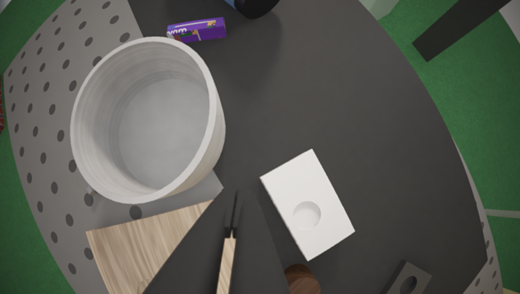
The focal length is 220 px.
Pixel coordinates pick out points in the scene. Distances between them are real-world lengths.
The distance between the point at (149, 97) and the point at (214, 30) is 0.100 m.
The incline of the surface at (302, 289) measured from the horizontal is 0°.
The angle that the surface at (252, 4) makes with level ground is 90°.
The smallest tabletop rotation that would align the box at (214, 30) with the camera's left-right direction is 5°.
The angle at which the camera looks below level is 82°.
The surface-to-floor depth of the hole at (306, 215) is 0.004 m.
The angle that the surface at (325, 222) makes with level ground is 0°.
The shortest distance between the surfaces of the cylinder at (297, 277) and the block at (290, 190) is 0.016 m.
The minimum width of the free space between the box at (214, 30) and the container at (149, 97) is 0.040 m.
